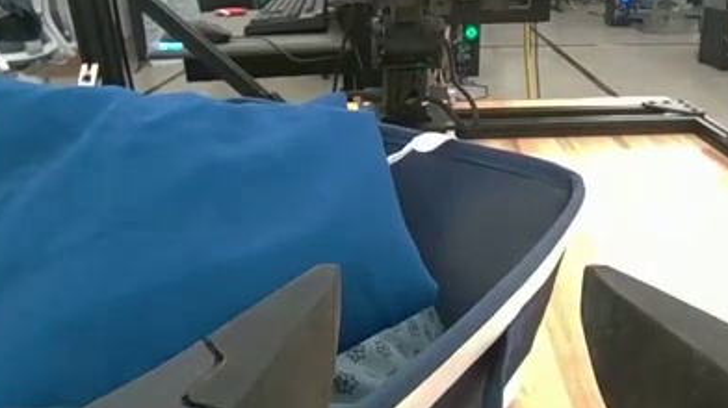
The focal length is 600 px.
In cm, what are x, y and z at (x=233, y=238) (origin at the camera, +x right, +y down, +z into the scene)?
(-4.0, 1.0, 19.1)

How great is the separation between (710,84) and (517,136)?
160.43 inches

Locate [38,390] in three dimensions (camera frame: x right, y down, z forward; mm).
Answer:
(-83, 48, 162)

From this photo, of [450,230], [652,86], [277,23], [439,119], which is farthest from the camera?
[652,86]

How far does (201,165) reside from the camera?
0.205 metres

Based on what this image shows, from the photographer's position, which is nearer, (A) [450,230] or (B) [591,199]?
(A) [450,230]

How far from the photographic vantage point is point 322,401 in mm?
92

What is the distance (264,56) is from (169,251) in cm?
91.9

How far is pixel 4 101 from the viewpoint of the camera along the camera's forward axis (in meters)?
0.229

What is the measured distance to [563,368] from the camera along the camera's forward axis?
13.73 inches

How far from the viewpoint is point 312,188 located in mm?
206

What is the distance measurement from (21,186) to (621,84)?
446.0 cm

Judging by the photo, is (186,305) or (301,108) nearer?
(186,305)

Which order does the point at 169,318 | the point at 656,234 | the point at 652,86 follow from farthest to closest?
the point at 652,86, the point at 656,234, the point at 169,318

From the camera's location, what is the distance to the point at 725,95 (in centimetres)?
377.5

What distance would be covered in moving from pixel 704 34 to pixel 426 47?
4900 millimetres

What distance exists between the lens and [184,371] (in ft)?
0.220

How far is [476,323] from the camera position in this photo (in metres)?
0.189

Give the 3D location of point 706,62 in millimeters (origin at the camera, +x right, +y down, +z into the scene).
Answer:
(2811, -1165, 4633)

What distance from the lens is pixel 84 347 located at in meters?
0.166

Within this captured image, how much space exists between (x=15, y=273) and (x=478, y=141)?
61.4cm

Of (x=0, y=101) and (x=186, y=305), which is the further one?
(x=0, y=101)

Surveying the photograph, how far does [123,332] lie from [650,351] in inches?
5.44
